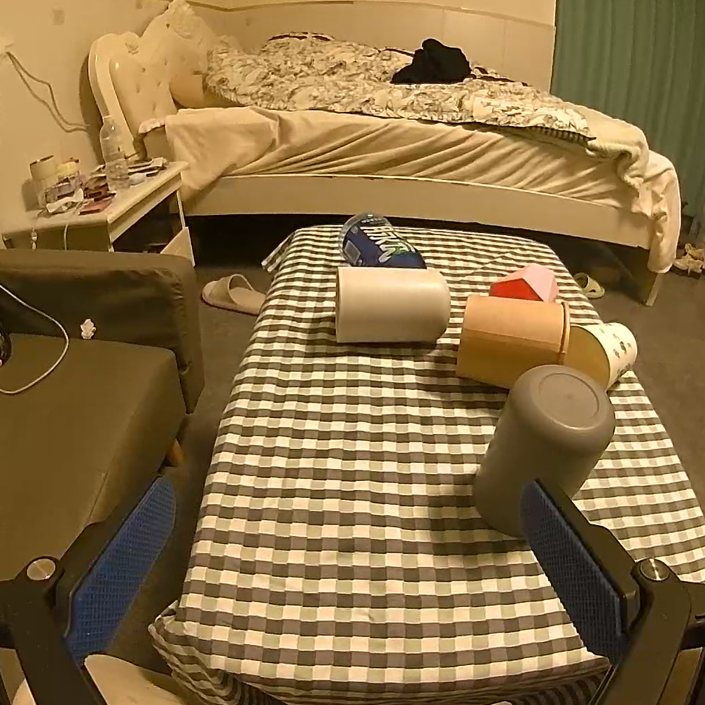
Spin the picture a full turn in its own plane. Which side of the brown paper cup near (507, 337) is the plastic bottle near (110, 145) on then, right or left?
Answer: left
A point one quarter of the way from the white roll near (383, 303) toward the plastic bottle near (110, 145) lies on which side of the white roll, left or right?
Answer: left
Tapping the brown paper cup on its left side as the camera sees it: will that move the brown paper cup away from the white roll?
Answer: yes
